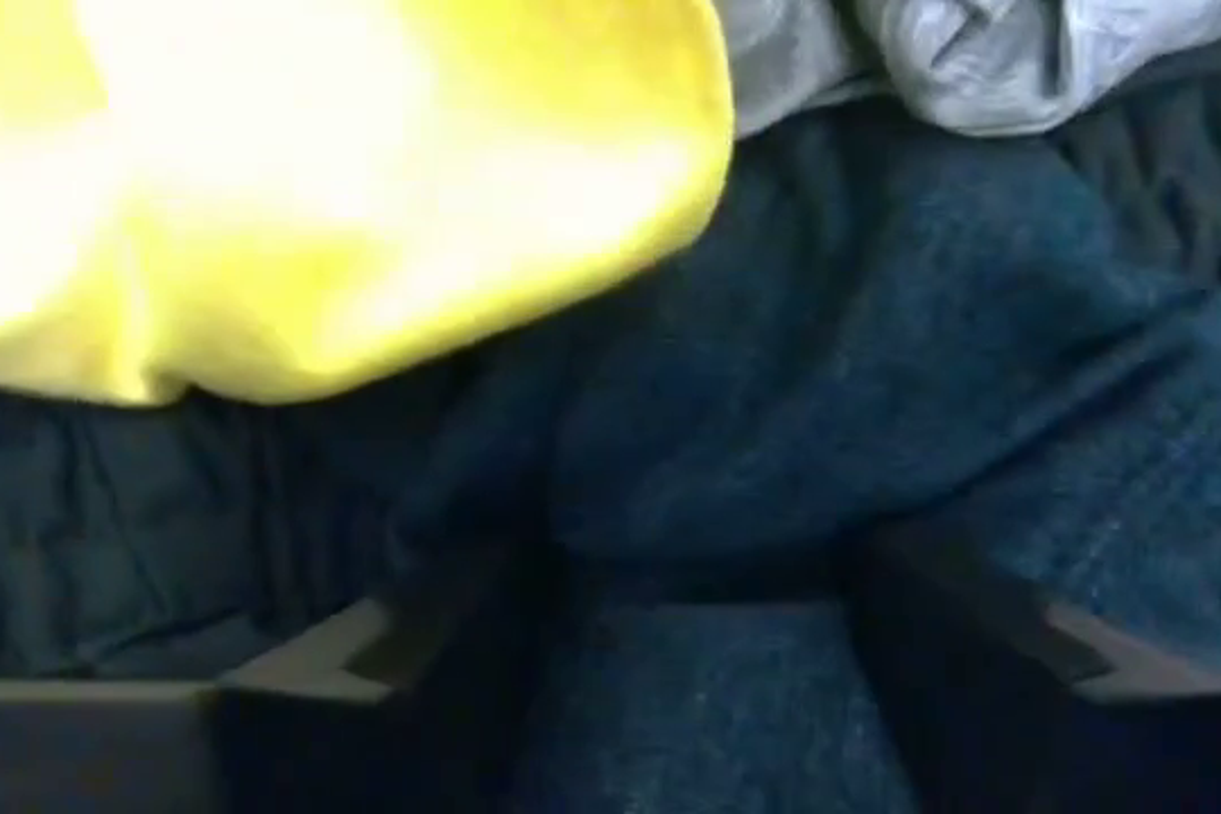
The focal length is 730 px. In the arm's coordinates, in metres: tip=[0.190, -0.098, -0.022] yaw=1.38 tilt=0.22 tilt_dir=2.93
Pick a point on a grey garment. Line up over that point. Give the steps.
Grey garment: at (998, 66)
Where the gripper would land: (692, 540)
Error right in the picture ~ 0.035 m
Error up in the picture ~ 0.063 m
Picture right, in the arm's axes = (cos(yaw), sin(yaw)) = (cos(1.38), sin(1.38)) = (0.190, 0.982)
Picture up, in the arm's axes = (-sin(yaw), cos(yaw)) = (-0.982, 0.190)
Move = error right * picture right + error up * picture up = 0.035 * (0.190, 0.982) + 0.063 * (-0.982, 0.190) = (-0.055, 0.046) m
New position = tip + move = (0.190, -0.098) + (-0.055, 0.046) = (0.135, -0.052) m
Distance to move = sqrt((-0.055)**2 + 0.046**2) = 0.072 m
Lined up to begin with (within 0.02 m)? 0.072 >= 0.02, so no
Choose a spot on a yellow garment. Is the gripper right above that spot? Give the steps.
Yellow garment: at (245, 195)
Where the gripper would land: (692, 540)
Error right in the picture ~ -0.049 m
Error up in the picture ~ 0.046 m
Picture right, in the arm's axes = (cos(yaw), sin(yaw)) = (cos(1.38), sin(1.38)) = (0.190, 0.982)
Picture up, in the arm's axes = (-sin(yaw), cos(yaw)) = (-0.982, 0.190)
Move = error right * picture right + error up * picture up = -0.049 * (0.190, 0.982) + 0.046 * (-0.982, 0.190) = (-0.054, -0.039) m
New position = tip + move = (0.190, -0.098) + (-0.054, -0.039) = (0.136, -0.137) m
Distance to move = sqrt((-0.054)**2 + (-0.039)**2) = 0.067 m
Lined up (within 0.02 m)? 0.067 >= 0.02, so no
